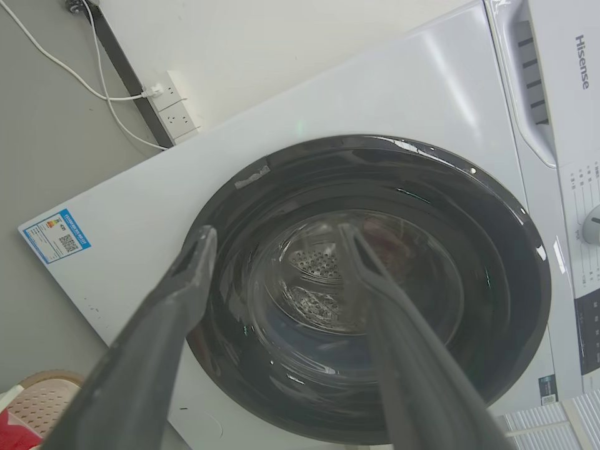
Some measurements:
Point <316, 90> has a depth from the camera of 35 cm.
The depth of point <236, 150> is 38 cm.
From the look of it, point <580, 44> is 32 cm from the camera.
Point <467, 169> lies at a distance from point <274, 342> of about 37 cm.
The distance between the lens and point <235, 197> is 38 cm.
In this photo, of point <234, 174> and point <467, 169>, the more distant one is point <234, 174>.
The z-distance from the camera to point <274, 342> is 49 cm.
As the crow flies, point <316, 90> to point <236, 150> is 12 cm.
